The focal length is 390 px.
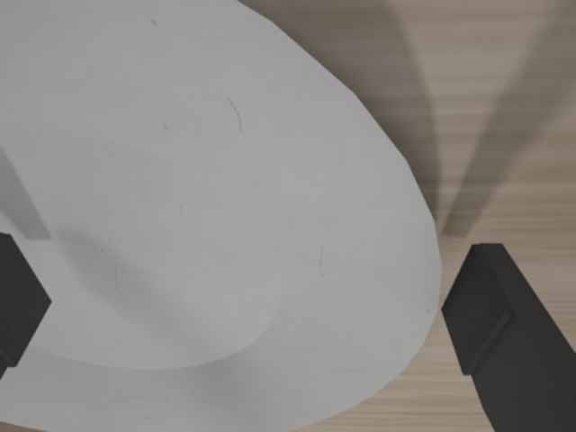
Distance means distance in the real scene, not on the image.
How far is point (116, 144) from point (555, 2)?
8.3 centimetres

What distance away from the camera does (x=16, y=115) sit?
75mm

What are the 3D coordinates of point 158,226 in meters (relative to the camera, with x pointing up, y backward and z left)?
(-0.003, -0.096, 0.031)

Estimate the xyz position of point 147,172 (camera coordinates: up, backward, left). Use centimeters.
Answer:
(0.9, -8.5, 3.0)

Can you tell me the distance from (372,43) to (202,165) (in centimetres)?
3.9

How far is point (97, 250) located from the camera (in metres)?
0.102

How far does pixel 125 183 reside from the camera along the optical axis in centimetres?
8.7

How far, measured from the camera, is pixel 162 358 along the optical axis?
14.0 cm

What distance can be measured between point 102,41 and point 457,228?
0.087 metres

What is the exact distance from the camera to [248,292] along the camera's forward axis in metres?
0.113

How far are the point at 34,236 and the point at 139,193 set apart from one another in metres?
0.034

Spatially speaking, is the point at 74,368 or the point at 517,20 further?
the point at 74,368

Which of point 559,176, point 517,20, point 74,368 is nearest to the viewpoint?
point 517,20

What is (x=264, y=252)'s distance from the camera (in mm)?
101

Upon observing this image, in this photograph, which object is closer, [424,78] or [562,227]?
[424,78]

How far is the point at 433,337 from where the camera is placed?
0.134 metres

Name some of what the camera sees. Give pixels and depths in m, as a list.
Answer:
- plate (201, 222): 0.095 m

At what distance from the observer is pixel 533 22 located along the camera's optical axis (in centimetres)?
6.7
